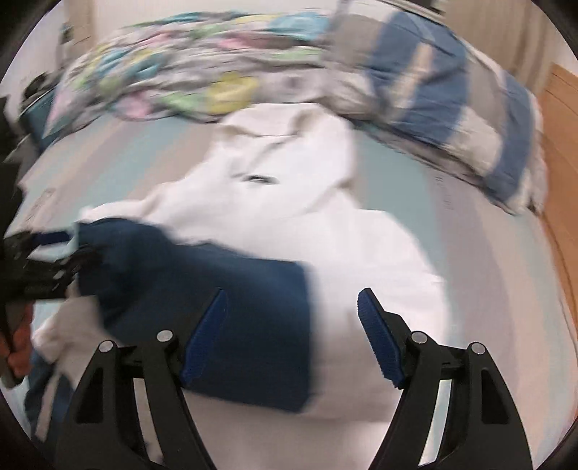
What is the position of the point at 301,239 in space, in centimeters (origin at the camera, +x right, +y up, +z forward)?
(0.9, -0.4, 28.2)

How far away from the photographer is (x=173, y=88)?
445 millimetres

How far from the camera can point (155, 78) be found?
1.384 feet

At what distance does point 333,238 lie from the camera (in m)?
0.28

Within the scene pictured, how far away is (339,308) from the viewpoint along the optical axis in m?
0.23

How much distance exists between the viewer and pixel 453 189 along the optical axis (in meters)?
0.43

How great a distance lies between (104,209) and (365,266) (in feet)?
1.26

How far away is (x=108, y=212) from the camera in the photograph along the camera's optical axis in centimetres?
24.6

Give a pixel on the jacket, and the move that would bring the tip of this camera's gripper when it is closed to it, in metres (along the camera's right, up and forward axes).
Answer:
(289, 203), offset (-0.008, 0.082, 0.177)

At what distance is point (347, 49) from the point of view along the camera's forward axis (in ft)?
1.19

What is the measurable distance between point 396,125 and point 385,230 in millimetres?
295

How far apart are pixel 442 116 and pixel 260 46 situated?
1.492 feet

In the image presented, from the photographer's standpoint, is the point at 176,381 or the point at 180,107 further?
the point at 180,107

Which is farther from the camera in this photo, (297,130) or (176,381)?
(297,130)

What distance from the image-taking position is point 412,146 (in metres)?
0.45

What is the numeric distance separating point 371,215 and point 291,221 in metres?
0.11

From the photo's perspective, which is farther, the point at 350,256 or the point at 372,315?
the point at 350,256

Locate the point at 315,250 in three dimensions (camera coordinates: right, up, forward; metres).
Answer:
(0.026, -0.017, 0.275)
